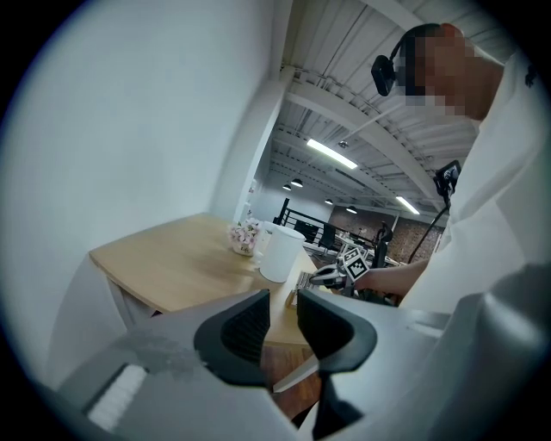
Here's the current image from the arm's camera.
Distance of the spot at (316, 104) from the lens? 1.32 meters.
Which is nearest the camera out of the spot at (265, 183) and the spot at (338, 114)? The spot at (338, 114).
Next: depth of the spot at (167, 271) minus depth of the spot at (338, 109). -1.00 meters.
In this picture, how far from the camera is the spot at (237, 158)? 1.22 meters.
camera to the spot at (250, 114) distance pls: 1.13 meters.
